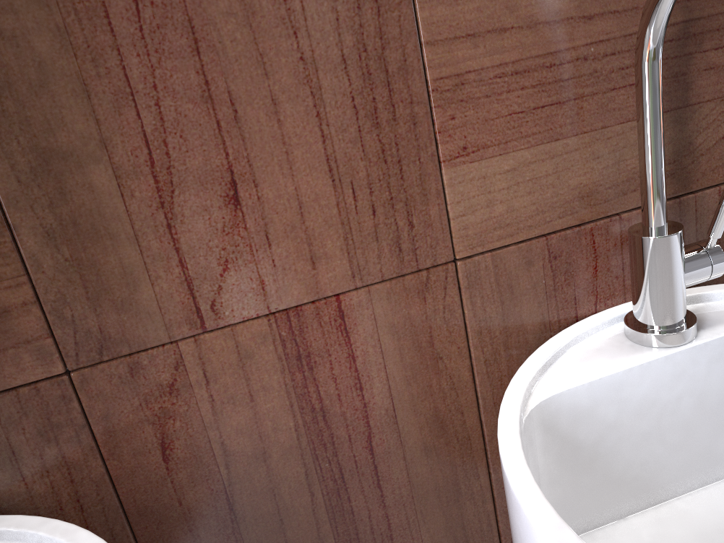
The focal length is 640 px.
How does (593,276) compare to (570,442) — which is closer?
(570,442)

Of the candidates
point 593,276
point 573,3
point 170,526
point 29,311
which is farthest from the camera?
point 593,276

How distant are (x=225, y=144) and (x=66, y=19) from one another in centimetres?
13

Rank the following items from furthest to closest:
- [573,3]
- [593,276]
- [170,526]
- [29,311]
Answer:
1. [593,276]
2. [170,526]
3. [573,3]
4. [29,311]

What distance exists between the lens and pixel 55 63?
420 mm

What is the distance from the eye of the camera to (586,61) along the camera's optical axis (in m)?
0.52

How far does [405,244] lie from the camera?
0.52 m

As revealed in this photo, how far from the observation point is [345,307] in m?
0.52

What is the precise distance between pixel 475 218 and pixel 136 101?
0.90ft

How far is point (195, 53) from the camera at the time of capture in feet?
1.44

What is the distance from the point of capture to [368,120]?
0.48m

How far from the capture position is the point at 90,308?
1.54 ft

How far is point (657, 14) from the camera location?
445 mm

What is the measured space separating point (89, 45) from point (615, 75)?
15.8 inches

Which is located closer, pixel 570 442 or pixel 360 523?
pixel 570 442

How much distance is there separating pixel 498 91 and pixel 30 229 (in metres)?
0.36

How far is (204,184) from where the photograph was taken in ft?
1.53

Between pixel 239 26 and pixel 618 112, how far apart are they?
32 centimetres

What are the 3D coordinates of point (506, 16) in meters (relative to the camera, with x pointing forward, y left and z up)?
(0.49, -0.11, 0.19)

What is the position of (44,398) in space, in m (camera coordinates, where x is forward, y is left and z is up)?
(0.48, 0.24, -0.10)

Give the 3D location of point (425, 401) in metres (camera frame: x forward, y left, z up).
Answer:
(0.57, -0.06, -0.11)

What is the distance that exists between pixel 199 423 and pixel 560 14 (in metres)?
0.43

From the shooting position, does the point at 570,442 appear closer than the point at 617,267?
Yes
